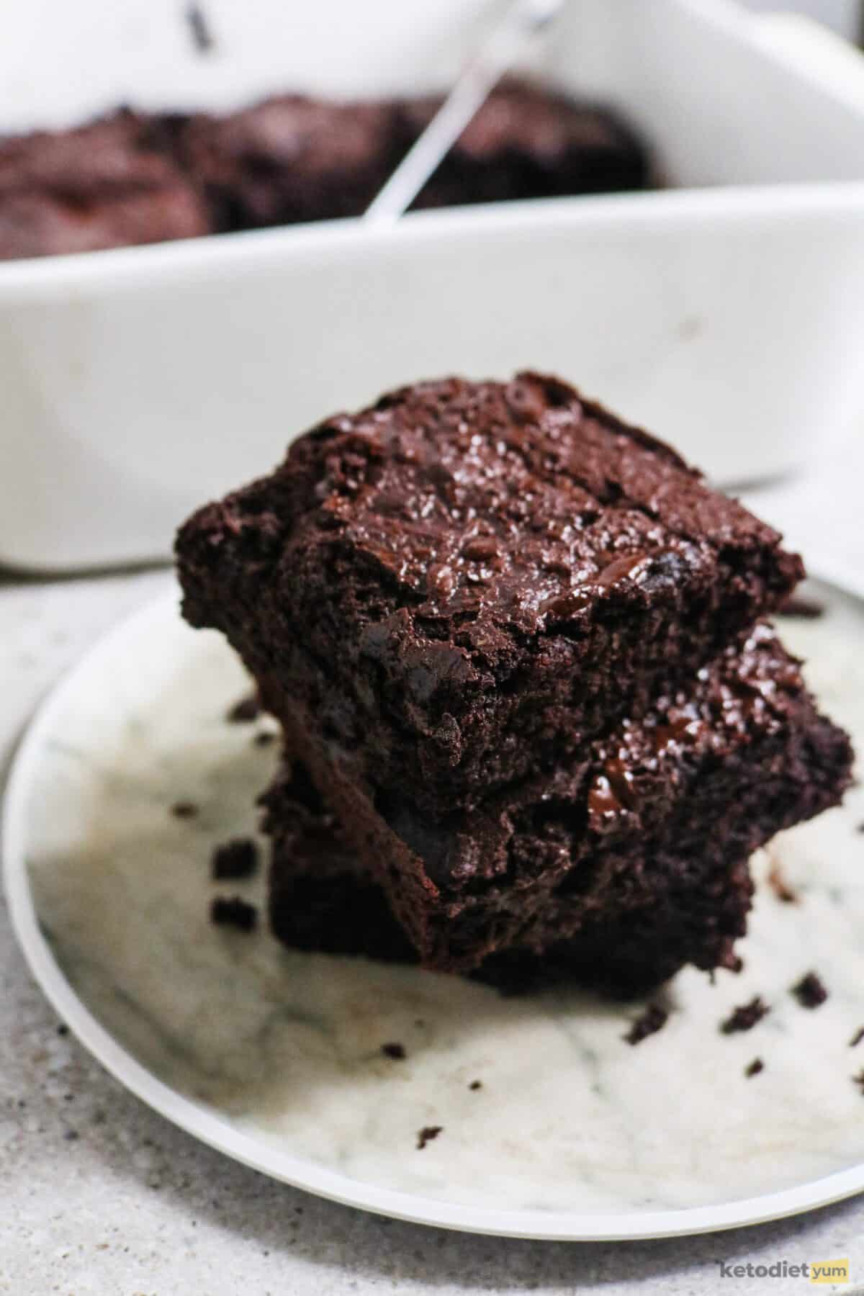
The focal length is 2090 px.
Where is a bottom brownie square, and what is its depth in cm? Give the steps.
Pixel: (570, 844)
Endpoints: (275, 927), (850, 766)
Apparent span = √((850 − 275)² + (927 − 766)²) = 597 px
Real span ≈ 7.9 cm
Distance = focal length × real span / apparent span = 2090 × 7.9 / 597 = 27.7 cm
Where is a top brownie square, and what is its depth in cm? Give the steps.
Pixel: (478, 581)
Endpoints: (188, 602), (799, 560)
Apparent span = √((799 − 188)² + (602 − 560)²) = 612 px
Real span ≈ 7.9 cm
Distance = focal length × real span / apparent span = 2090 × 7.9 / 612 = 27.0 cm
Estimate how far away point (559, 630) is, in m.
0.256
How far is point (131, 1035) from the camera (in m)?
0.276
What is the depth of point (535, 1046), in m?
0.280
